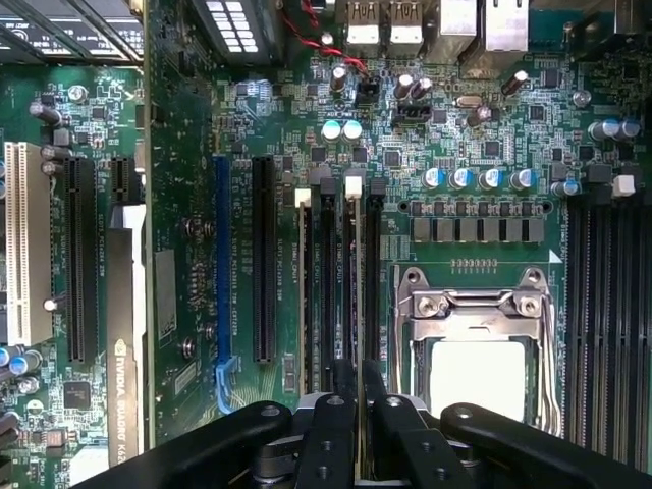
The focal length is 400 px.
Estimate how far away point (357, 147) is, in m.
0.181
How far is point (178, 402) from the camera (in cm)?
13.1
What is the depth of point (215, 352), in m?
0.169
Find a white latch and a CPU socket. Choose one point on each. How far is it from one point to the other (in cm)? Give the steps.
White latch: pixel (354, 186), depth ≈ 16.2 cm
CPU socket: pixel (474, 352), depth ≈ 17.8 cm
Gap in the image plane ≈ 9.0 cm
Depth gap = 17.8 − 16.2 = 1.6 cm
Distance = √(gap in the image plane² + depth gap²) = √(9.0² + 1.6²) = 9.1 cm
